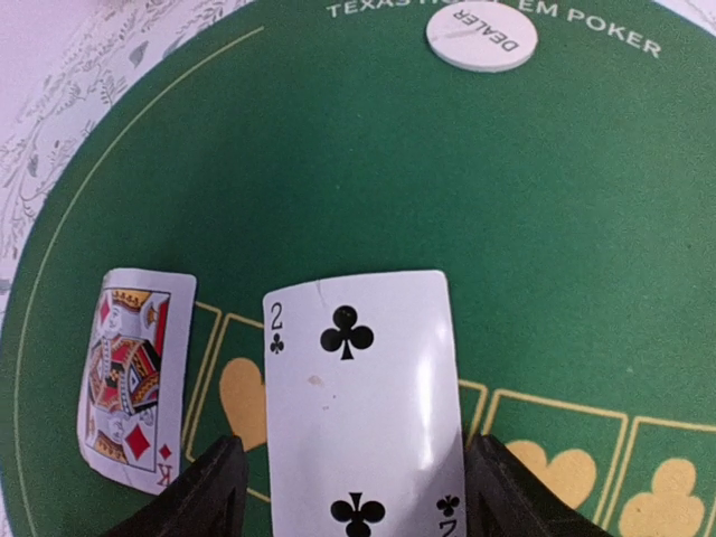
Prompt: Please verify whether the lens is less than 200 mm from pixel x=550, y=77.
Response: Yes

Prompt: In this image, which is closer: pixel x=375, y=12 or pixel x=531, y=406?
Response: pixel x=531, y=406

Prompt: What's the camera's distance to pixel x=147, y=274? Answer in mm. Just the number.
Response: 133

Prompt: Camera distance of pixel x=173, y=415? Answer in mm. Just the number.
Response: 117

